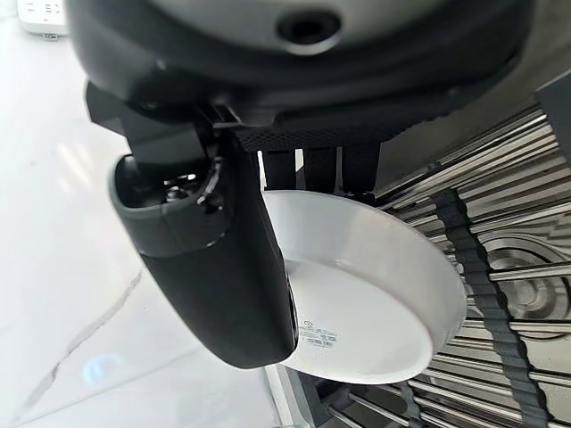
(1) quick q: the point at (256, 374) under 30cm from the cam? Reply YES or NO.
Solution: NO.
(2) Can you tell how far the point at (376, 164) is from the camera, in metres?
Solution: 0.126m.
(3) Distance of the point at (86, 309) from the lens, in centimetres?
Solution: 38.2cm.
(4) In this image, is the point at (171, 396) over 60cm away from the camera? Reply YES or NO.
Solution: NO.
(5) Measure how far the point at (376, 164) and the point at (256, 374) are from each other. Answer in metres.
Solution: 0.425m.
